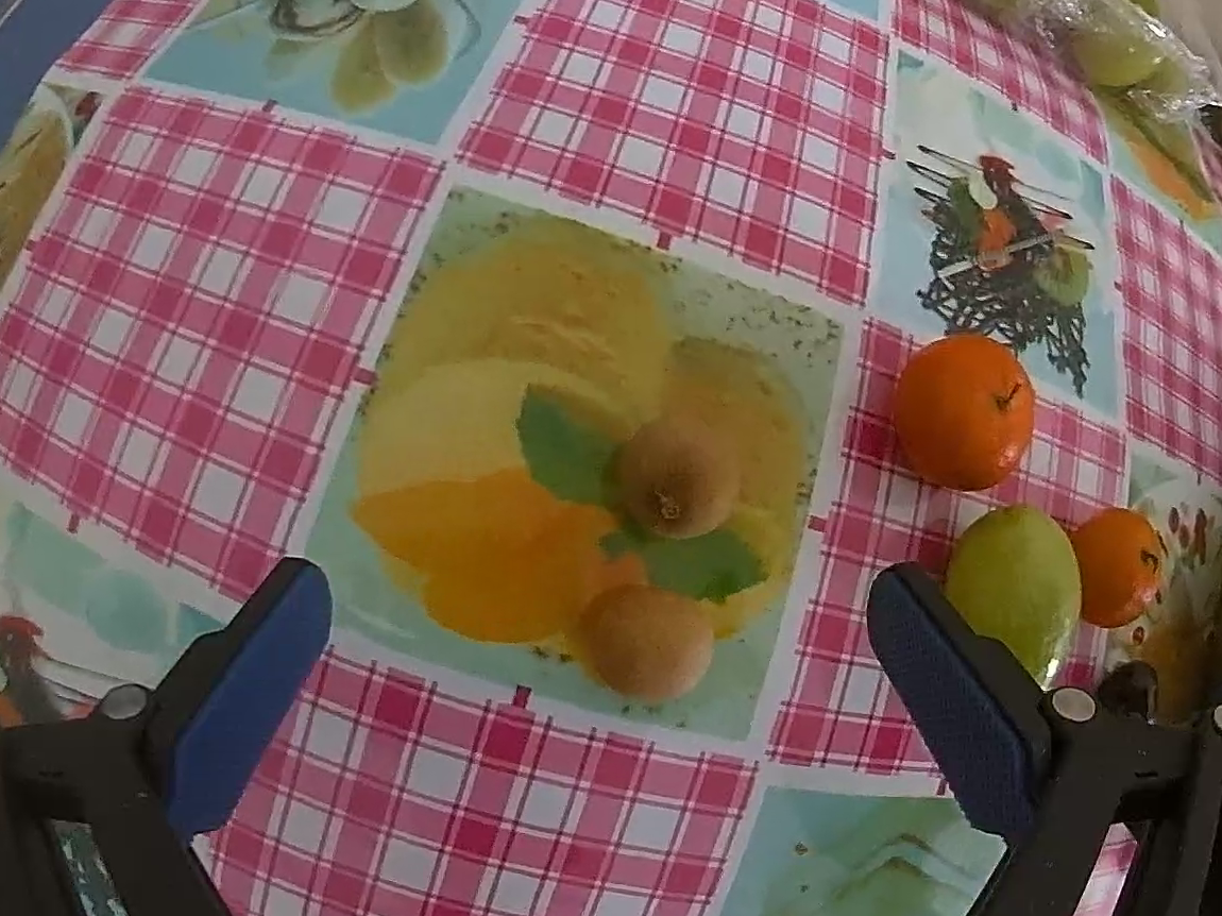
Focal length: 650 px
Is the tangerine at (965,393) to the left or right of the brown kiwi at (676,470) in the image?
Answer:
Right
Would the robot find the brown kiwi narrow enough for its fingers, which open to 50 mm? True or false?
Answer:
True
